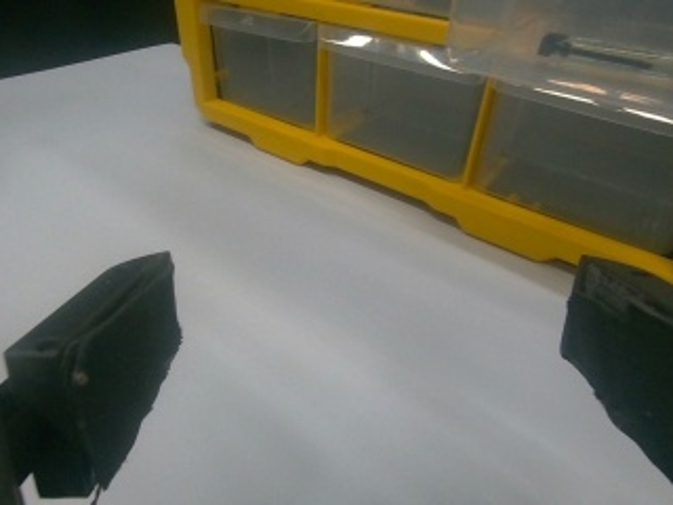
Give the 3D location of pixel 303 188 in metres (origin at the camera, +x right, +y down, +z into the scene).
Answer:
(-0.024, -0.048, 0.340)

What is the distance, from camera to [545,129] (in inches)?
9.93

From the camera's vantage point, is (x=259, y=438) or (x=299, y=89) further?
(x=299, y=89)

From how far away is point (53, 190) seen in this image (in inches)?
12.70

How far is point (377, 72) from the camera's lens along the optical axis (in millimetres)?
297

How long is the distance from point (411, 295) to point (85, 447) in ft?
0.669

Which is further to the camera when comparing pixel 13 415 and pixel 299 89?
pixel 299 89

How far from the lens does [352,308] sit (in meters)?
0.243

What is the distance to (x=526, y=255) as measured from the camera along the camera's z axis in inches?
11.11

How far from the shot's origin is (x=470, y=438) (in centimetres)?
18.7

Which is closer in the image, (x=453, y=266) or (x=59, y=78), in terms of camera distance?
(x=453, y=266)

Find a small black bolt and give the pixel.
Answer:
(554, 45)

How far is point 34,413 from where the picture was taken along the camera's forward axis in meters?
0.062

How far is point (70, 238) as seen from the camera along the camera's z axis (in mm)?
280

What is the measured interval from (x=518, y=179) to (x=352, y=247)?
10.7 centimetres

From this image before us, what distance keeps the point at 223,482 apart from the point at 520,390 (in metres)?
0.132

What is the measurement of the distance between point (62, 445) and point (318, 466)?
0.128 m

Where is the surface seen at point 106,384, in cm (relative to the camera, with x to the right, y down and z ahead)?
(-3.5, 2.0, 6.8)
